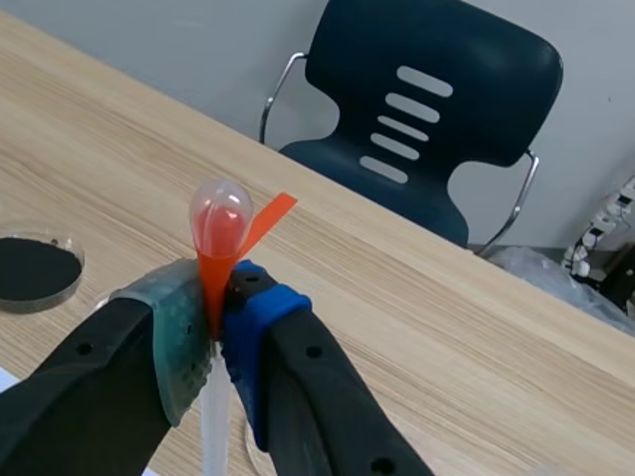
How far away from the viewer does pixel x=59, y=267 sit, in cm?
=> approximately 42.6 cm
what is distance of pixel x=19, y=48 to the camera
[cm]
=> approximately 65.3 cm
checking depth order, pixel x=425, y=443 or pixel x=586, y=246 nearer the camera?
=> pixel x=425, y=443
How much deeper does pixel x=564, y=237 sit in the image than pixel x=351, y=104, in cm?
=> approximately 72.1 cm
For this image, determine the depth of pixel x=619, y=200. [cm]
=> approximately 170.6 cm
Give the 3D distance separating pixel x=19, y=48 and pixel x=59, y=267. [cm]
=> approximately 36.6 cm
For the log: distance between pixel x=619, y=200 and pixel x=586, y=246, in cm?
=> approximately 16.7 cm
